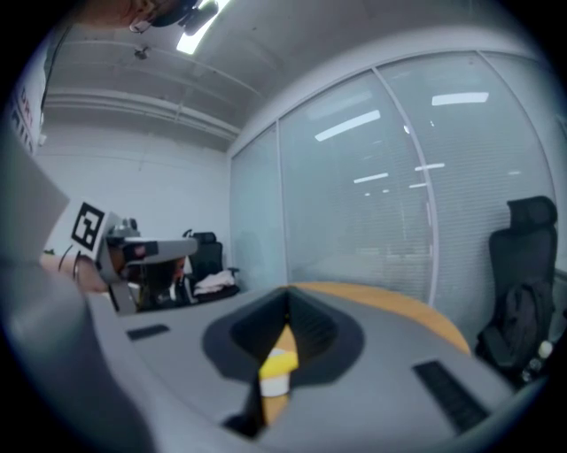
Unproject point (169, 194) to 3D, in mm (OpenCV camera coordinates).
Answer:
(-1608, -396, 1451)

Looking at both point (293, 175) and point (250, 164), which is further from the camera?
point (250, 164)

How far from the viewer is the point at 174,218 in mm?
1476

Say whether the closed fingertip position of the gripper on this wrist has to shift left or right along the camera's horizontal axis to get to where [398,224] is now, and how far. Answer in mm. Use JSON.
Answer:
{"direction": "right", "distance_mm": 628}

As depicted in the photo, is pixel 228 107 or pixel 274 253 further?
pixel 228 107

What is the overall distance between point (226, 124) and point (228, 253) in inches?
78.08

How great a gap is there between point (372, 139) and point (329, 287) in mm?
995

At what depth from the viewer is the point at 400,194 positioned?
61.2 cm

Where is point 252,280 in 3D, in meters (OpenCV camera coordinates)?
(-0.437, 0.715, 1.539)

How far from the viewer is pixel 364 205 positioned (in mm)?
752

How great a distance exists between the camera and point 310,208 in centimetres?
100.8

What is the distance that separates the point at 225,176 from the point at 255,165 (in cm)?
89.5

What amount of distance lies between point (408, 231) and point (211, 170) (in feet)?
8.18

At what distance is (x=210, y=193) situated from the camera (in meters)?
1.88

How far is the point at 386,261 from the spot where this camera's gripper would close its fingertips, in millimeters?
822

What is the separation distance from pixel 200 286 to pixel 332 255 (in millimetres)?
1461

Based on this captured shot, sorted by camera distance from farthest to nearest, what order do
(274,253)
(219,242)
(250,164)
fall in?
1. (219,242)
2. (250,164)
3. (274,253)

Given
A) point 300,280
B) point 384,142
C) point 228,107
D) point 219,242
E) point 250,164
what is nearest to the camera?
point 384,142

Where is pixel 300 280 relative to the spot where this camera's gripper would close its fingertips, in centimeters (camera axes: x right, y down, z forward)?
(11.8, 42.2, 94.9)

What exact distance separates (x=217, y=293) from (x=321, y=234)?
129.0 cm

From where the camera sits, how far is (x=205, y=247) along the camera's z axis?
1.63 m

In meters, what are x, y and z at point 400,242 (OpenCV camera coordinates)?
(0.630, 0.111, 0.613)

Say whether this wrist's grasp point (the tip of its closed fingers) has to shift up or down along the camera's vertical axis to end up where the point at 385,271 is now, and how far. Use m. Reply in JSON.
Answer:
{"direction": "down", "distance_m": 0.230}

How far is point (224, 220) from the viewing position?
1991 mm

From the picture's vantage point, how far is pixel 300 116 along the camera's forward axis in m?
1.07

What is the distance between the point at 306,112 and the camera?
1.02 m

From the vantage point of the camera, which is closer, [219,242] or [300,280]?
[300,280]
